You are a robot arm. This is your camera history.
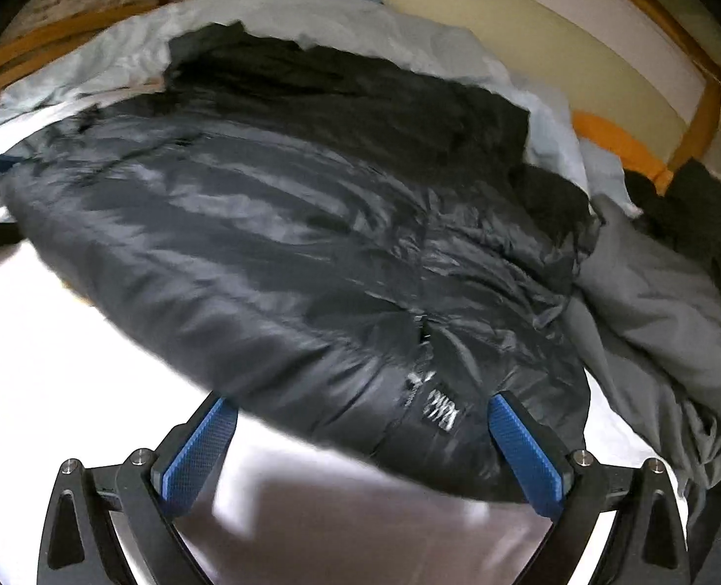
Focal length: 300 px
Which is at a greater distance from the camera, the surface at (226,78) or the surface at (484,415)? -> the surface at (226,78)
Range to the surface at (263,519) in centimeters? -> 8.4 cm
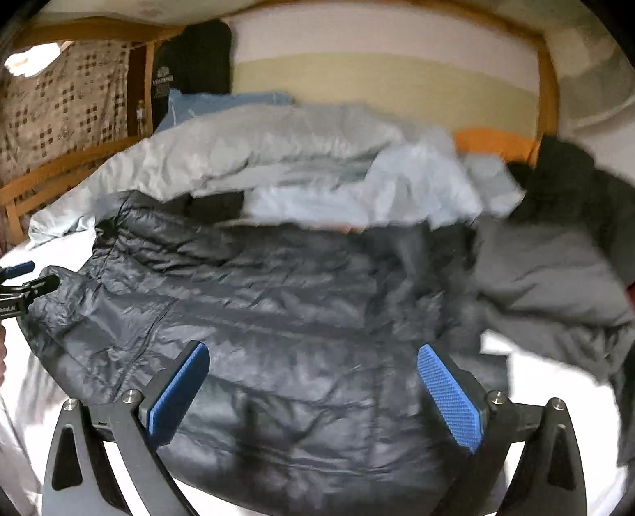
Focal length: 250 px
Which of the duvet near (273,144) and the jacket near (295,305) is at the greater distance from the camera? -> the duvet
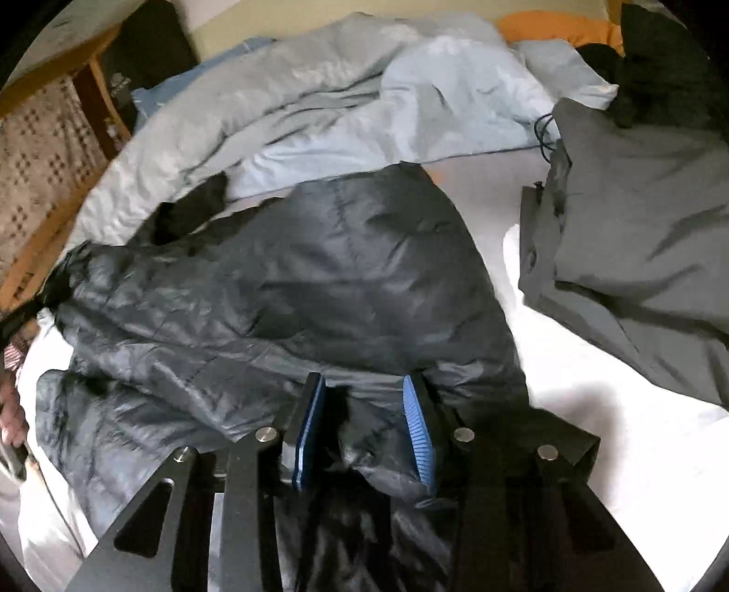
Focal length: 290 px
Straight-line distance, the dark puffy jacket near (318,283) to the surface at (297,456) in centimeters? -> 9.7 cm
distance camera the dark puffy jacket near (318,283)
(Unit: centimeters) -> 15.0 cm
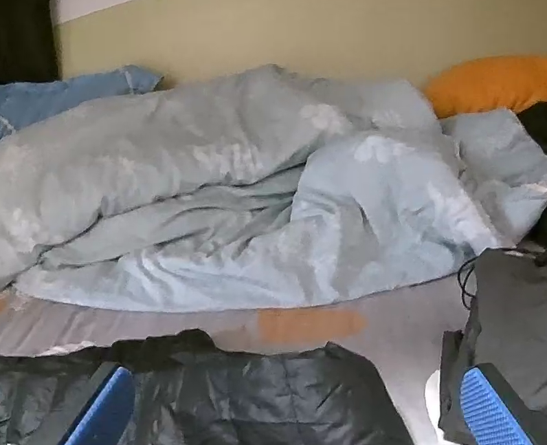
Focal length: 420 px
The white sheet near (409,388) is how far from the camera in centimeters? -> 35.1 cm
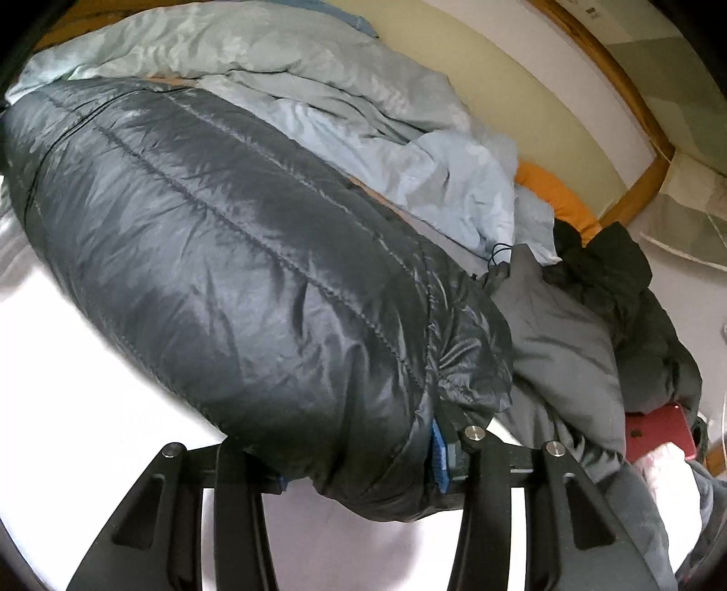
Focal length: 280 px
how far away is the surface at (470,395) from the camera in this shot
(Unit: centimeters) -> 10.5 cm
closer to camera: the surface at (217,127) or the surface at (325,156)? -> the surface at (217,127)
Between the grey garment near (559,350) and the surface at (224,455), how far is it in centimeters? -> 27.2 cm
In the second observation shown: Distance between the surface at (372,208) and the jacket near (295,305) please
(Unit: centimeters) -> 32.5 cm
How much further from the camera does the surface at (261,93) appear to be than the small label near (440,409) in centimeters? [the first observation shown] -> 23.3 cm
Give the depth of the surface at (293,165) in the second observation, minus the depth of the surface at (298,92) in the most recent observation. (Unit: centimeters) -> 20.5 cm
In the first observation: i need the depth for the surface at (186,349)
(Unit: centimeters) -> 10.2 cm
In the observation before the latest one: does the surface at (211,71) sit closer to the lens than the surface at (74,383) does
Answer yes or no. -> no
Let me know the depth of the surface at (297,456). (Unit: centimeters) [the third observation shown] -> 6.6 cm
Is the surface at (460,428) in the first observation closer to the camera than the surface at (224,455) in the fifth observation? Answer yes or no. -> no
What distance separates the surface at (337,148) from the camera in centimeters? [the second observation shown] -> 66.6 cm
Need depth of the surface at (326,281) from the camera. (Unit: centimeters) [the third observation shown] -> 14.8 cm
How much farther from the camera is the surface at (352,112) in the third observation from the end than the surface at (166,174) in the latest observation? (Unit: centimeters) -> 28.2 cm
